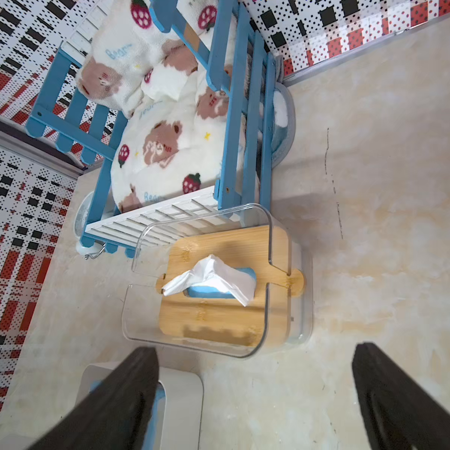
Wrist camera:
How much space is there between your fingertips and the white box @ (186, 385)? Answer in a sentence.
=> Distance is 0.259 m.
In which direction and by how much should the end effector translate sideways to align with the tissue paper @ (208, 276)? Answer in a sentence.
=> That's 0.044 m left.
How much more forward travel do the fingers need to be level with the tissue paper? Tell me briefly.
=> 0.134 m ahead.
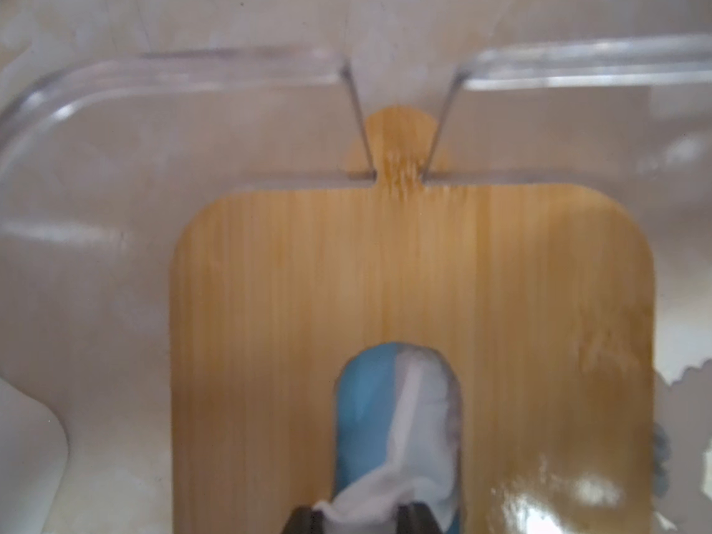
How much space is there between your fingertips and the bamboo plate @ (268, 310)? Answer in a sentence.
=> Distance is 0.051 m.
